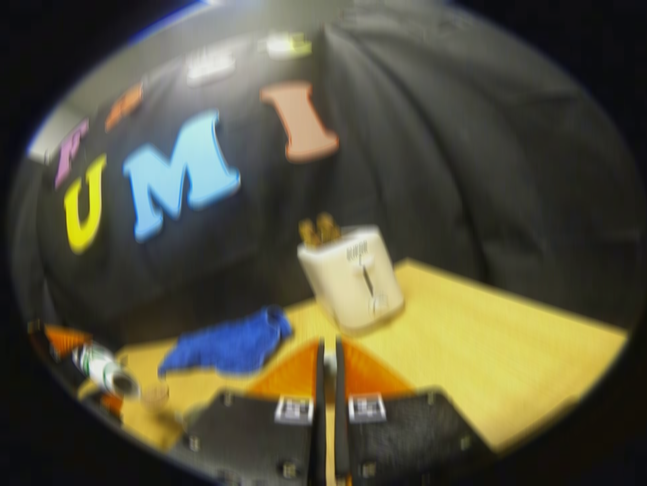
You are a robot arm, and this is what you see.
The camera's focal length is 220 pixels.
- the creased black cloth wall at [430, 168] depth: 47.3 cm.
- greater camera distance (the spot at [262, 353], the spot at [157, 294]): The spot at [157, 294].
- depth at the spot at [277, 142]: 51.7 cm.
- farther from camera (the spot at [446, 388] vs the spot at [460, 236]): The spot at [460, 236].
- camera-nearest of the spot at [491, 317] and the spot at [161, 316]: The spot at [491, 317].
